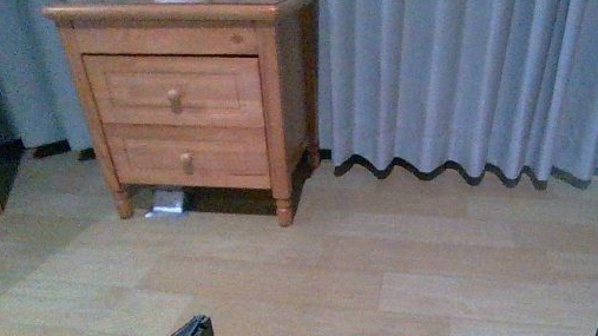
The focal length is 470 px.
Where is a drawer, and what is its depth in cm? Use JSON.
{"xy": [139, 90], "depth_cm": 95.6}
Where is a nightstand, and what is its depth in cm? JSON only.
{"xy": [196, 84], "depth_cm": 93.9}
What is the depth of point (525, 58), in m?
1.118
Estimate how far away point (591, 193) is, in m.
1.275
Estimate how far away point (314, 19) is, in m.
1.125
